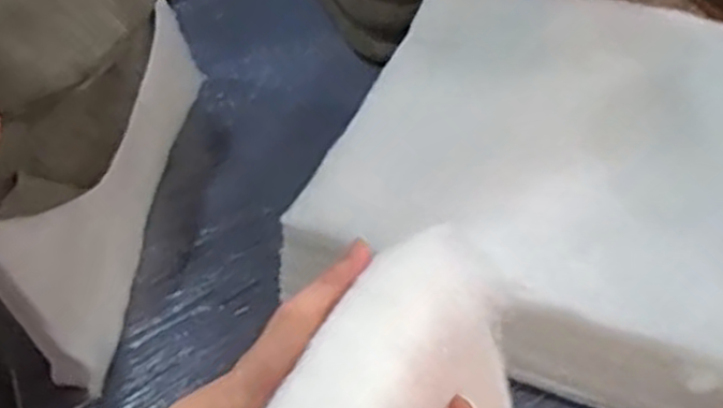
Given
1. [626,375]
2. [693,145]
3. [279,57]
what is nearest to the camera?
[626,375]

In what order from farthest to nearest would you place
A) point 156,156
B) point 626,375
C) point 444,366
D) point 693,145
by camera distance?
point 156,156 > point 693,145 > point 626,375 > point 444,366

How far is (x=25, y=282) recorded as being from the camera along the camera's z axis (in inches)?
31.12

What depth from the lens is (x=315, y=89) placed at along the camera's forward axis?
3.969ft

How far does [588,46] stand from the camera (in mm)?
1047

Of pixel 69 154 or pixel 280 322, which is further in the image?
pixel 69 154

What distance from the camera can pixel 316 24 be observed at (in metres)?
1.305

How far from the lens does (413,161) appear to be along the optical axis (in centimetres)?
94.3

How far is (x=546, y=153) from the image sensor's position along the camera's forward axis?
95.3 cm

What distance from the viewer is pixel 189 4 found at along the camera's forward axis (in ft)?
4.453

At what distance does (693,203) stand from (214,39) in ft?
2.532

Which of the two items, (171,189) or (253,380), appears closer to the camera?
(253,380)

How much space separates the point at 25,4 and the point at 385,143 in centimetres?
42.0

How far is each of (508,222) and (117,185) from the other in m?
0.466

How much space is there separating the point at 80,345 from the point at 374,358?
49.3 centimetres

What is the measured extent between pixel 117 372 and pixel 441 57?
21.62 inches

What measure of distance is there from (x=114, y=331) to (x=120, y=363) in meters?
0.039

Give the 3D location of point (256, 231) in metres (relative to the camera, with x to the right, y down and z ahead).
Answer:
(-0.137, 0.035, 1.069)

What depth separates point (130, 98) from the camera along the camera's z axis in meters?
0.985

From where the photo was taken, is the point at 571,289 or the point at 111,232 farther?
the point at 111,232

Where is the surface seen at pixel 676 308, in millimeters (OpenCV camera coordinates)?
(307, 101, 814)

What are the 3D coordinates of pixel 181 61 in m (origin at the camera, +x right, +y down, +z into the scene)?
(-0.265, -0.209, 1.182)

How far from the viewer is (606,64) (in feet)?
3.371
